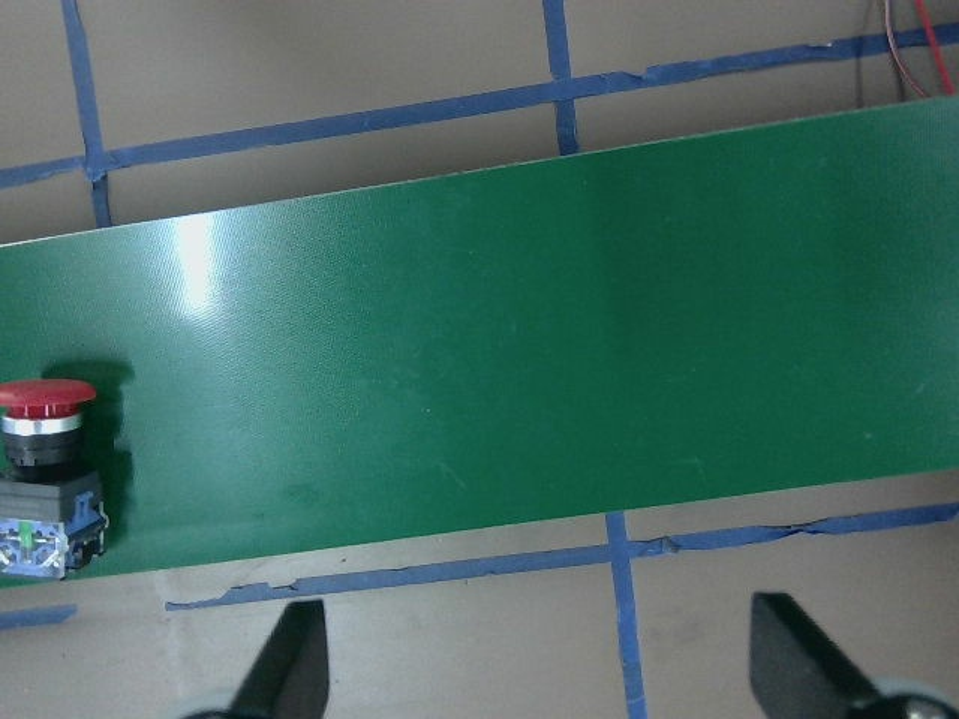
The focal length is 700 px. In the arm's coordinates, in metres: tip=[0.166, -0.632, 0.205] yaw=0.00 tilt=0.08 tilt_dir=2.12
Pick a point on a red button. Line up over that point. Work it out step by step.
Red button: at (32, 397)
Going straight down, the gripper lands at: (527, 486)
Gap right in the image ≈ -0.199 m
Gap up in the image ≈ 0.043 m
Image right, in the arm's axes = (cos(yaw), sin(yaw)) = (cos(0.00), sin(0.00)) = (1.000, 0.000)
Image up, in the arm's axes = (-sin(yaw), cos(yaw)) = (0.000, 1.000)
Move = gap right × image right + gap up × image up = -0.199 × (1.000, 0.000) + 0.043 × (0.000, 1.000) = (-0.199, 0.043) m
Goal = tip + move = (0.166, -0.632) + (-0.199, 0.043) = (-0.033, -0.589) m
Length of the move = √((-0.199)² + 0.043²) = 0.204 m
Lined up before the move (within 0.02 m)? 0.204 ≥ 0.02, so no
